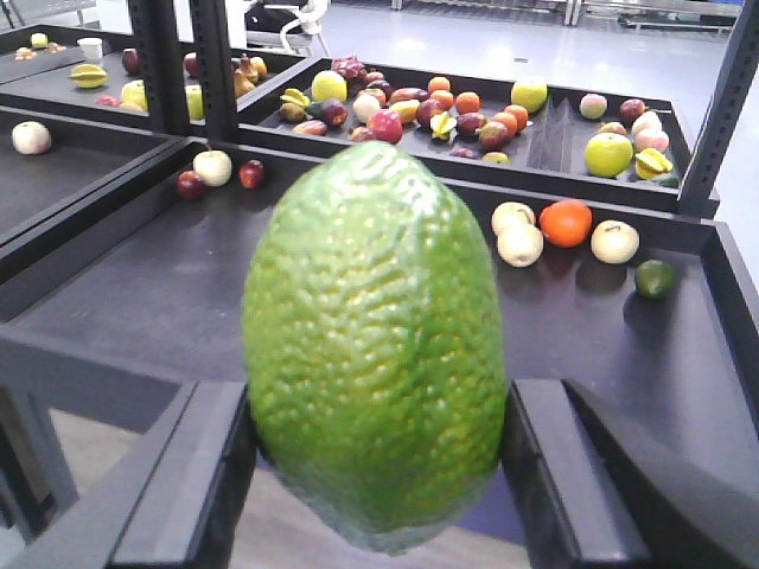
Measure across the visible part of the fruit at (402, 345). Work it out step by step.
Real size: about 5.3 cm
Edge pixels: (244, 356), (502, 339)
Apparent size = sqrt((502 - 244)^2 + (356 - 339)^2) = 259 px
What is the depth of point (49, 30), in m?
2.280
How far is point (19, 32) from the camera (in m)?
2.194
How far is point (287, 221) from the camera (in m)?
0.120
